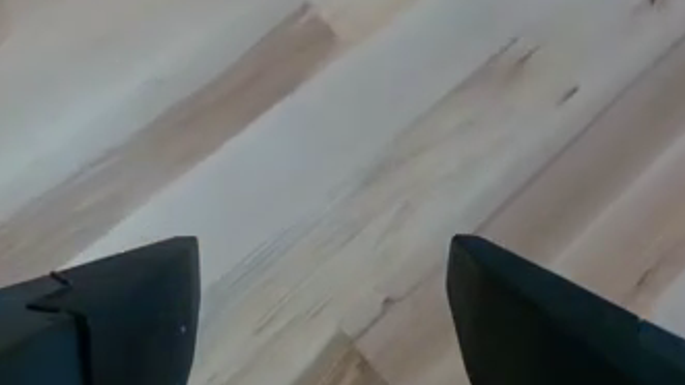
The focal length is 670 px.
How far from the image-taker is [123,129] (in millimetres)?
279

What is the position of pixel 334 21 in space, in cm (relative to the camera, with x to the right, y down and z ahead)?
(-0.4, -8.0, 31.2)

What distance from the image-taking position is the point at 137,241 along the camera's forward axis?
0.894 ft

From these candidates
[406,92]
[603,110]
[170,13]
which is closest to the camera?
[170,13]

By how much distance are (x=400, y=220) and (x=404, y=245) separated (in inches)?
0.43

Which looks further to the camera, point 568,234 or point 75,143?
point 568,234

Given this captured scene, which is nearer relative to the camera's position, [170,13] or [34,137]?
[34,137]

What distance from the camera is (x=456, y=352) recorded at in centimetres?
29.8

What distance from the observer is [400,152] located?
30.8 centimetres

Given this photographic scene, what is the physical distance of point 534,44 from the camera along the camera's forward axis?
33.5 cm

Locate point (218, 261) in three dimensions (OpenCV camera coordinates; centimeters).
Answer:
(-5.3, 2.9, 27.9)

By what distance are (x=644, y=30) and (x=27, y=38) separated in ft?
0.98

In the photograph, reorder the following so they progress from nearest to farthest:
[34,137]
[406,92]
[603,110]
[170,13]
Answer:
[34,137] → [170,13] → [406,92] → [603,110]

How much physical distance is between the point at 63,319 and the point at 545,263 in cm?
28.0

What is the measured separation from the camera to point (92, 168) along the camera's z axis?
0.896ft

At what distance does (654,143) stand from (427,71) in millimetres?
117

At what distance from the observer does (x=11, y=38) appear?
274 millimetres

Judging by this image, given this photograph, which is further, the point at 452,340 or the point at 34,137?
the point at 452,340

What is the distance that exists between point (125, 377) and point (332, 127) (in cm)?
23.9

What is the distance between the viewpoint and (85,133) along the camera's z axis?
0.901 ft

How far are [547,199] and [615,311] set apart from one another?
0.25m

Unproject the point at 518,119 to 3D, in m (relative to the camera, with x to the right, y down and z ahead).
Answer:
(0.081, -0.035, 0.326)

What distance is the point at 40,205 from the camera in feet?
0.87
